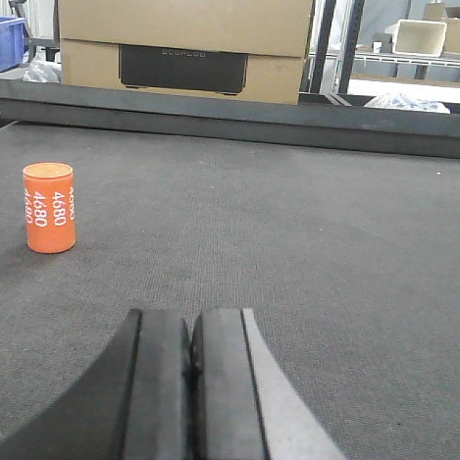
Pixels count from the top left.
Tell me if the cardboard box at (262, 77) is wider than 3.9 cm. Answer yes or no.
yes
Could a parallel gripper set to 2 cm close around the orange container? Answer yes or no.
no
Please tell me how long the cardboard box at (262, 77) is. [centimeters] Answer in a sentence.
The estimated length of the cardboard box at (262, 77) is 46.0 cm.
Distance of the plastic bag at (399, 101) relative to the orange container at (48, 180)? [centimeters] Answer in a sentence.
The orange container at (48, 180) and the plastic bag at (399, 101) sit about 146.0 cm from each other.
